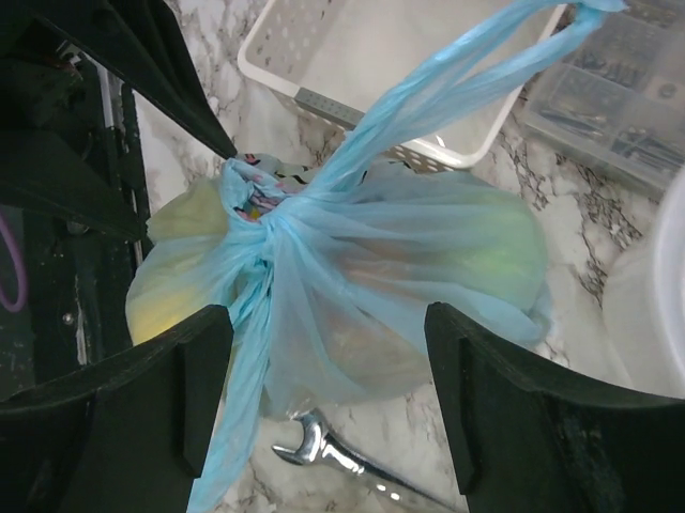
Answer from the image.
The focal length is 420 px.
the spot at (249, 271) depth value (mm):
216
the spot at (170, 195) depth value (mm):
422
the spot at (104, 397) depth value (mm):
73
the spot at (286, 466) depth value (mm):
352
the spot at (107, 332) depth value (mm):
412
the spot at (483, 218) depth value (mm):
243
